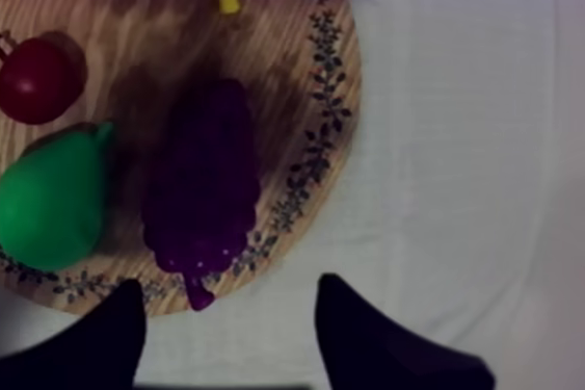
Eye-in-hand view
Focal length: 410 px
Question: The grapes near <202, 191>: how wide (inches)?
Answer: Around 2.3 in

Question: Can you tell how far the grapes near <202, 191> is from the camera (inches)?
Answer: Around 8.1 in

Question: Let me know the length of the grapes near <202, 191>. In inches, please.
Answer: Around 4.4 in

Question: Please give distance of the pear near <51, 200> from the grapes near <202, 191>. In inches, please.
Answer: Around 3.0 in

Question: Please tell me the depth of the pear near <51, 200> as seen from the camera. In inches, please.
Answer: Around 7.1 in

